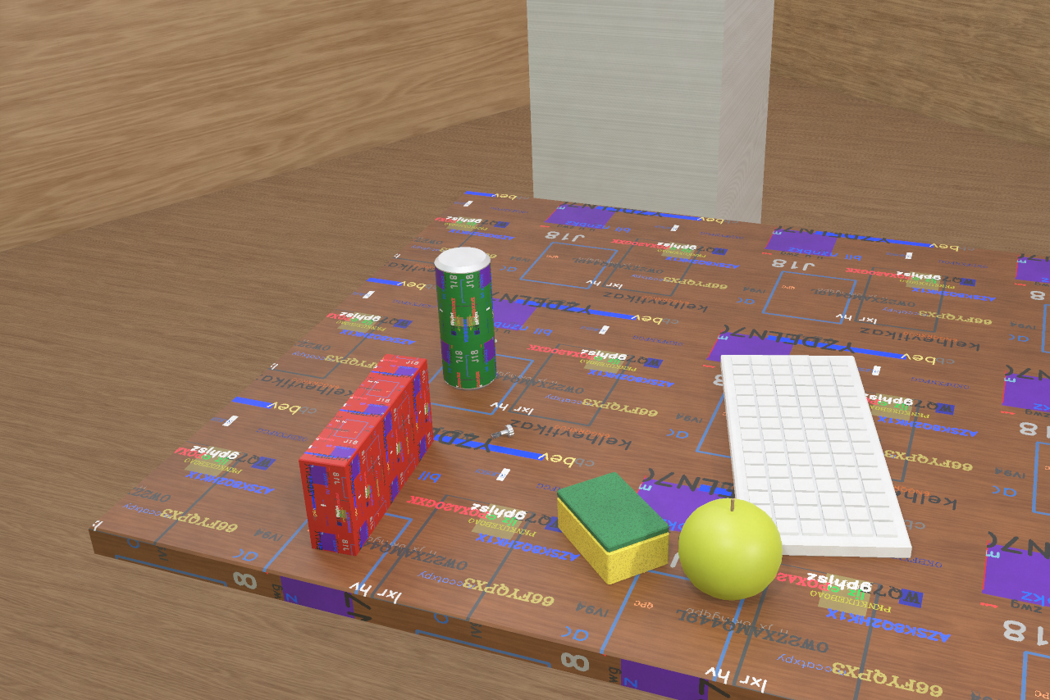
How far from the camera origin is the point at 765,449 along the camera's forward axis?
3.511 ft

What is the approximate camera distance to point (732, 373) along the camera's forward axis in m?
1.192

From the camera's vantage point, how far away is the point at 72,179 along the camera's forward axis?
3941 mm

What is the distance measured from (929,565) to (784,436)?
0.606 feet

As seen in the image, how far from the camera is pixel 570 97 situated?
2441mm

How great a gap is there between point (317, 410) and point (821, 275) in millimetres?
599

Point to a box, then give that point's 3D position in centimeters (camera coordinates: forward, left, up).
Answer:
(367, 454), at (98.5, 12.6, -8.4)

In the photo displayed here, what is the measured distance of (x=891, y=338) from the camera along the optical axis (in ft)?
4.168

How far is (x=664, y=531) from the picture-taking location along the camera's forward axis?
0.946 meters

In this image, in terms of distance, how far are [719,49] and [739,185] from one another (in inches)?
16.08

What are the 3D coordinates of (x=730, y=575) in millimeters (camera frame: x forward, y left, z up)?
(888, -148, -162)

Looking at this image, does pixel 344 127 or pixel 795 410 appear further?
pixel 344 127

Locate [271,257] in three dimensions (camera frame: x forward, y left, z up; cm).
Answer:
(376.8, 77.4, 28.2)

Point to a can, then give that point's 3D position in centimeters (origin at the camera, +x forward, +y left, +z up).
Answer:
(466, 318), at (116.5, 5.5, 3.0)

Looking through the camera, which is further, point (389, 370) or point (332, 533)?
point (389, 370)

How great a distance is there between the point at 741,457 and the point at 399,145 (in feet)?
12.175

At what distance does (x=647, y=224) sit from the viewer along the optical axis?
1550 millimetres

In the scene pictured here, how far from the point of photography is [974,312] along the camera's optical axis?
51.66 inches

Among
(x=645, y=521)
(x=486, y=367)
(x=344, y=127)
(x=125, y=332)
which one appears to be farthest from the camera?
(x=344, y=127)
